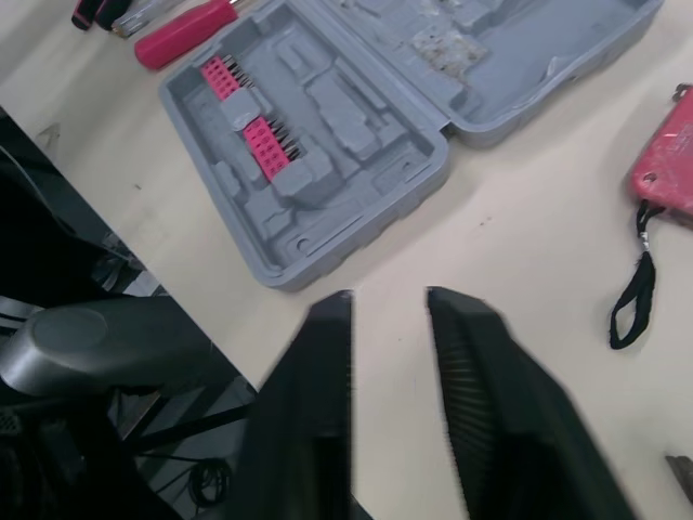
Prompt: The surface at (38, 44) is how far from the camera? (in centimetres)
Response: 43.3 centimetres

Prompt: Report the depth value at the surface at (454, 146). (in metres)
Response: 0.234 metres

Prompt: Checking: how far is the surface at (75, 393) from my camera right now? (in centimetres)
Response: 36.9 centimetres

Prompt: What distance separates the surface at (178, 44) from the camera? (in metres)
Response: 0.334 metres

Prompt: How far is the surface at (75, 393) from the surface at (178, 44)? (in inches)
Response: 12.2 inches

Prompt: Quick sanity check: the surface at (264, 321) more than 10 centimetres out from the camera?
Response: Yes

